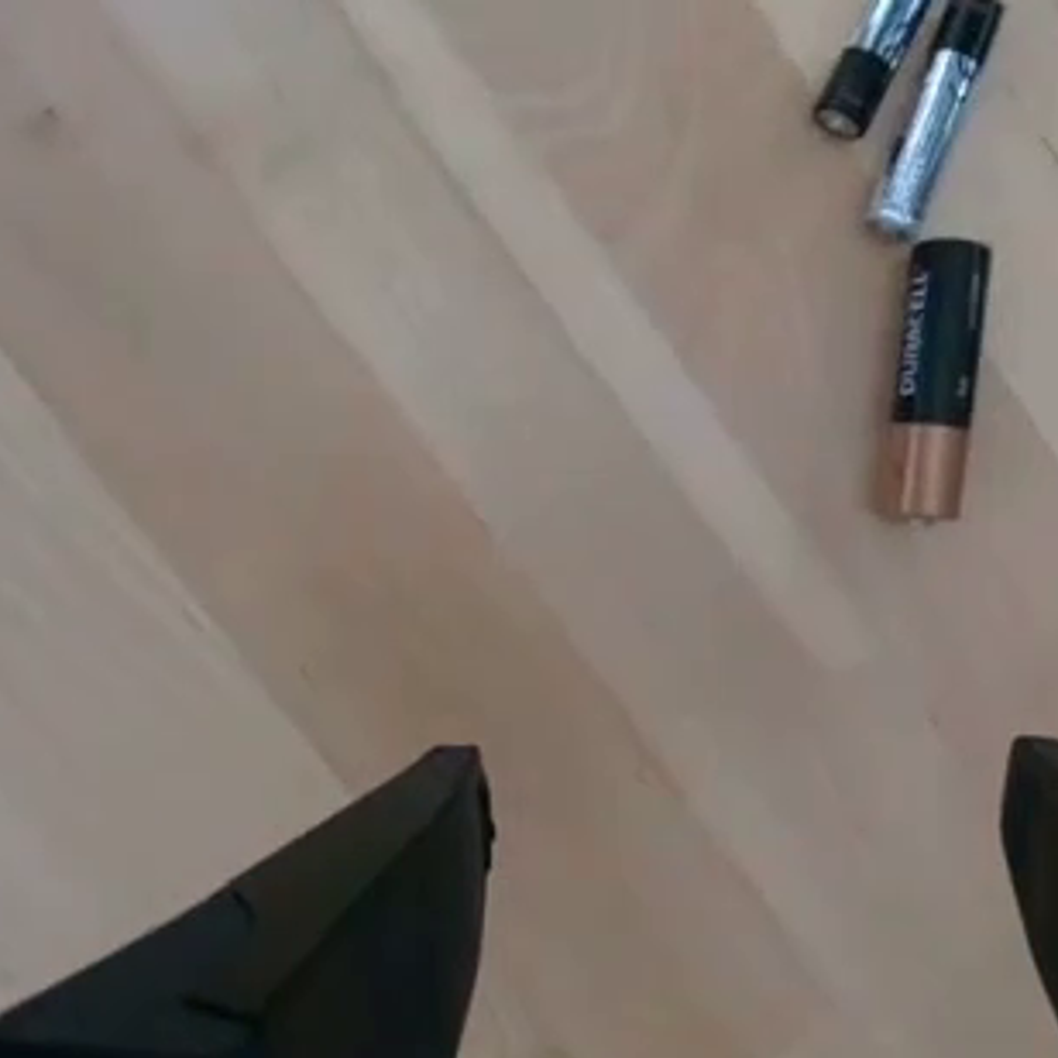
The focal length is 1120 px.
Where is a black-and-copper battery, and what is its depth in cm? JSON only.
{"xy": [949, 262], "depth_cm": 19.2}
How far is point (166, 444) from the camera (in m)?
0.194
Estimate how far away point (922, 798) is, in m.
0.211
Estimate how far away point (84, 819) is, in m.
0.197
